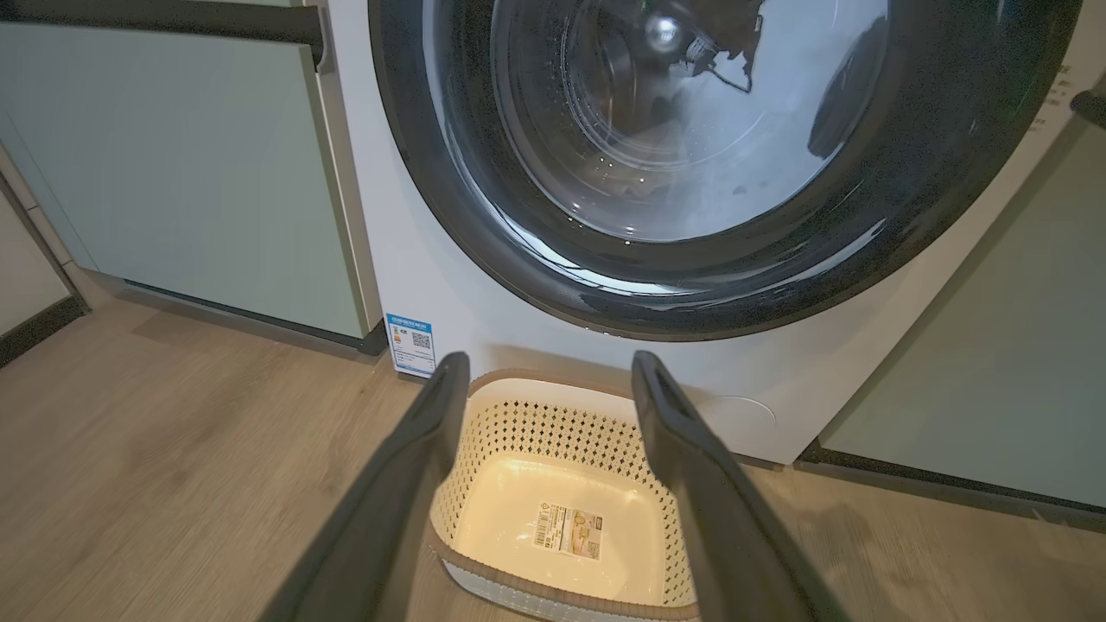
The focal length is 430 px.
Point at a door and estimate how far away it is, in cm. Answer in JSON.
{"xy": [692, 294], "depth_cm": 40.3}
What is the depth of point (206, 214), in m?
0.538
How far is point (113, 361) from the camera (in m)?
0.668
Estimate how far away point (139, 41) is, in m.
0.405
